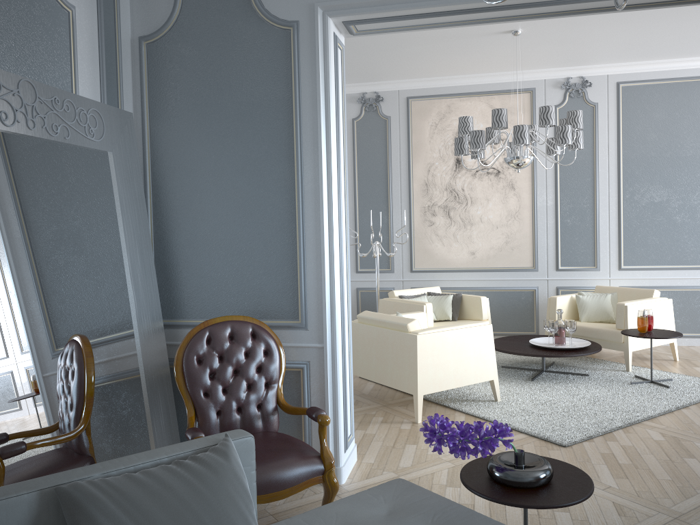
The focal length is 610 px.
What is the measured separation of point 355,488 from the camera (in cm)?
283

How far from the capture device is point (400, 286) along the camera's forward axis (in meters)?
6.44

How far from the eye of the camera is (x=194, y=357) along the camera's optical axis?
2.60 meters

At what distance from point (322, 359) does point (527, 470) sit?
1213 millimetres

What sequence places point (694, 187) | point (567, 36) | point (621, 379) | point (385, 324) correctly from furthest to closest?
point (694, 187), point (567, 36), point (621, 379), point (385, 324)

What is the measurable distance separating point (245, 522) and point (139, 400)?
4.76 ft

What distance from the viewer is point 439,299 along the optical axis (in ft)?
19.0

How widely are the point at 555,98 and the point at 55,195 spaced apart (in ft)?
16.6

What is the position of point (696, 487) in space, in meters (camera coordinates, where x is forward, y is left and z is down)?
(2.74, -1.57, 1.07)

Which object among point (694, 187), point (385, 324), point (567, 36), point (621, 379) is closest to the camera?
point (385, 324)

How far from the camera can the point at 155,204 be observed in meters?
3.01

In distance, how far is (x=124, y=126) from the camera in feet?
9.24

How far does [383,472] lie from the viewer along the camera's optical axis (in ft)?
9.84

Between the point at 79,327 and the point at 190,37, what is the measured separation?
1.48m

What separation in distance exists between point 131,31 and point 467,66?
3649mm

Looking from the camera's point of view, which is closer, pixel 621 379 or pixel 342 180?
pixel 342 180

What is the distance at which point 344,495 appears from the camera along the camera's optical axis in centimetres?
275

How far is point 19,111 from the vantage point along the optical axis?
217 cm

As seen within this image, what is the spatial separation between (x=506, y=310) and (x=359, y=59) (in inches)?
114

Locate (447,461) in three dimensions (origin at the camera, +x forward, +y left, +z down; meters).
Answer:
(3.12, -0.50, 1.08)

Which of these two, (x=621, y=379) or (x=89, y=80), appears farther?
(x=621, y=379)

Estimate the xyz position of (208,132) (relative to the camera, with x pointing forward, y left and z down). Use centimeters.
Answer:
(294, 69, -58)

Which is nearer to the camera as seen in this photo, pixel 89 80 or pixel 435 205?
pixel 89 80
